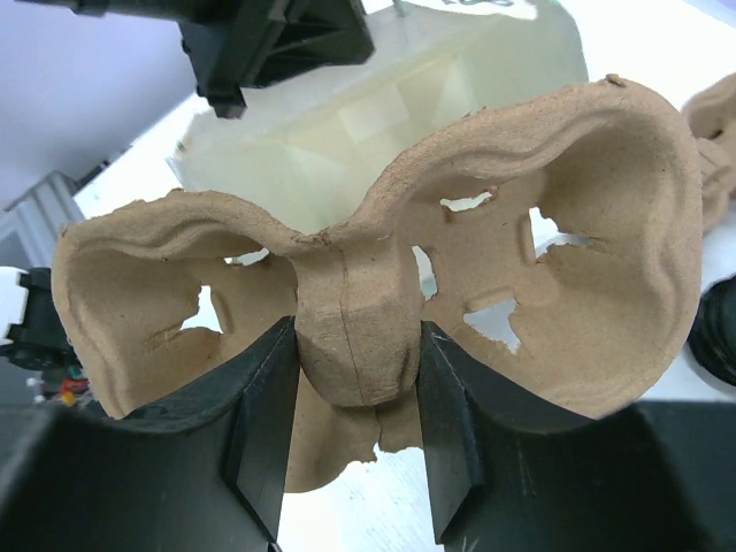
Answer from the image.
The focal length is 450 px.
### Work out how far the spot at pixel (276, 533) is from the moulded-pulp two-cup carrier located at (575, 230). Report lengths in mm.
128 millimeters

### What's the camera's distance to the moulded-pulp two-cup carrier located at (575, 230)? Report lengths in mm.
152 millimeters

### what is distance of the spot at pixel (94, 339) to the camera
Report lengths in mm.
144 millimeters

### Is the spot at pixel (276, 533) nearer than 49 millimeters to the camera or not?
Nope

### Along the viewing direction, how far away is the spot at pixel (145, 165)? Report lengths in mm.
616 millimeters

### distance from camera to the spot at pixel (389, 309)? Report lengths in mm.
121 millimeters

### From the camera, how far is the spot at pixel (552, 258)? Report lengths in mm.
165 millimeters

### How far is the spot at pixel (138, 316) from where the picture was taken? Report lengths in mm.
156 millimeters

